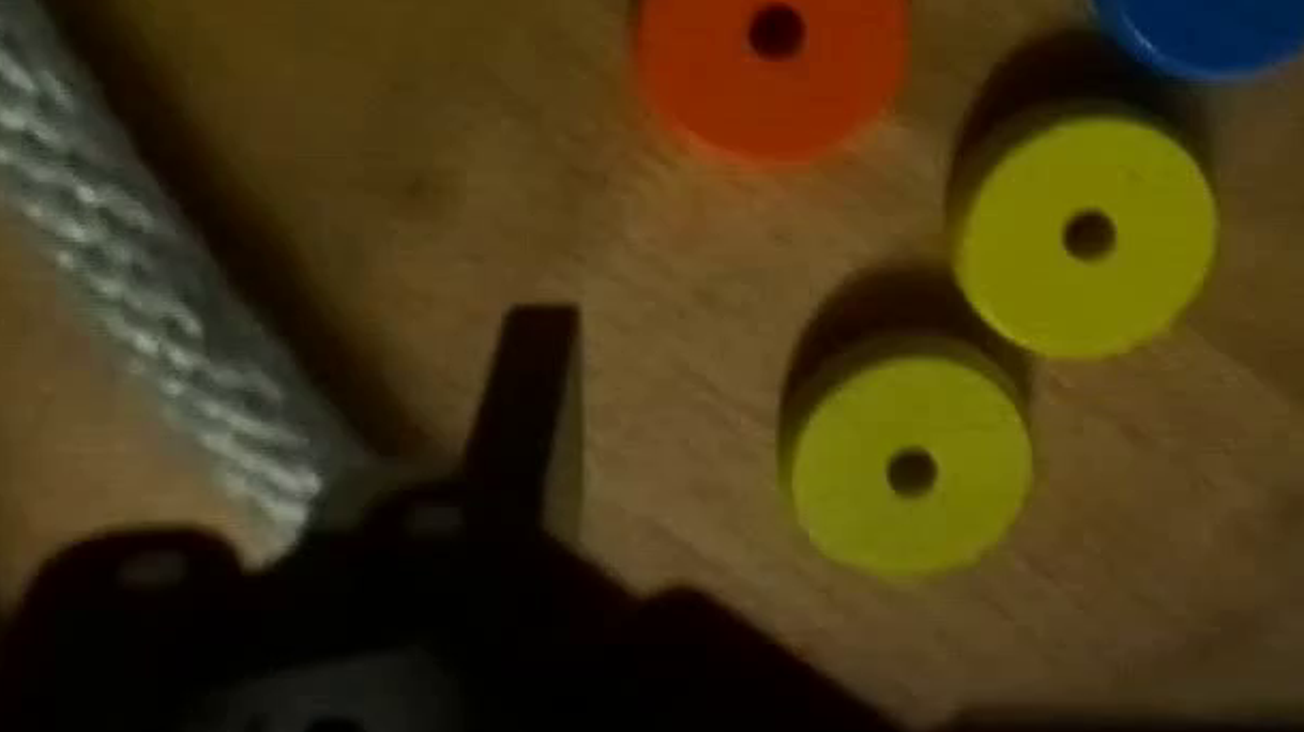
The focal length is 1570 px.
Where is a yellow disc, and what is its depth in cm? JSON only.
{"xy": [1082, 208], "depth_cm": 20.9}
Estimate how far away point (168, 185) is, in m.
0.210
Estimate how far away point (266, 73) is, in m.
0.207
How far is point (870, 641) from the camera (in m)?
0.240
